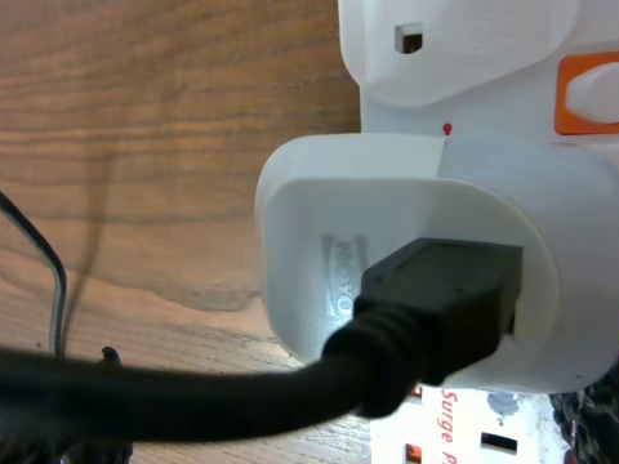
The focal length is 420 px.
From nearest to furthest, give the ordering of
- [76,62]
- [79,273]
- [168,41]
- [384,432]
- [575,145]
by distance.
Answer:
[575,145] → [384,432] → [168,41] → [76,62] → [79,273]

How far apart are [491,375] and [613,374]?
0.02m

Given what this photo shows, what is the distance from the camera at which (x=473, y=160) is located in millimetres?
66

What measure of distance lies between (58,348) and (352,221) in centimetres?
22.4

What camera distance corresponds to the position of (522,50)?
0.08 meters

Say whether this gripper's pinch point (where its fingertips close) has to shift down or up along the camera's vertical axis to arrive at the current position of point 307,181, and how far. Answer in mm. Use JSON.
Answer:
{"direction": "up", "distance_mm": 43}

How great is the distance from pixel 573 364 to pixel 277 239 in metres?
0.05

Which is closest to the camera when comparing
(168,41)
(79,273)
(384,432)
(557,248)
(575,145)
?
(557,248)

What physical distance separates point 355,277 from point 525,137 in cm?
4.8

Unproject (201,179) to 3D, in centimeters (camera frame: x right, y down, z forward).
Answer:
(-4.1, -2.0, 16.0)

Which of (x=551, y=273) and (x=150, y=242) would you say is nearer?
(x=551, y=273)

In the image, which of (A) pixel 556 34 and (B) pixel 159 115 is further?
(B) pixel 159 115

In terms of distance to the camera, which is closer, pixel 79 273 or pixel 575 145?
pixel 575 145

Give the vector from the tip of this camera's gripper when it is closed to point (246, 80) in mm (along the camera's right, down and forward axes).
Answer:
(-24, -85, 46)

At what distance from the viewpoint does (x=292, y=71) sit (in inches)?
5.25

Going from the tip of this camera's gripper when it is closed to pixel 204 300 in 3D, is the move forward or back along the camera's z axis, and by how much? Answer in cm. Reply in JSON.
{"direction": "forward", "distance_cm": 8.0}

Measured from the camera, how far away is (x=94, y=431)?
35mm

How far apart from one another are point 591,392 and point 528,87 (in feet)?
0.19

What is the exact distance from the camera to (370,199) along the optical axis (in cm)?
7.0

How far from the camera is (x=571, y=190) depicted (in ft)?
0.20

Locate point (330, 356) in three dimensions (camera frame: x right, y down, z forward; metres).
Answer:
(0.002, 0.013, 0.043)

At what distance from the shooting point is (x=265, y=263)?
8.5cm

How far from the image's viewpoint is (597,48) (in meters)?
0.08

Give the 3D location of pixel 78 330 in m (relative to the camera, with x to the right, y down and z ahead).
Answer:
(-0.119, 0.051, 0.220)

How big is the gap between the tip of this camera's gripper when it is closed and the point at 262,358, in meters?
0.08

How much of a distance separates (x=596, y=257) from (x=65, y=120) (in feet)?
0.66

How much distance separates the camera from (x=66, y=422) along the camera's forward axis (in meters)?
0.04
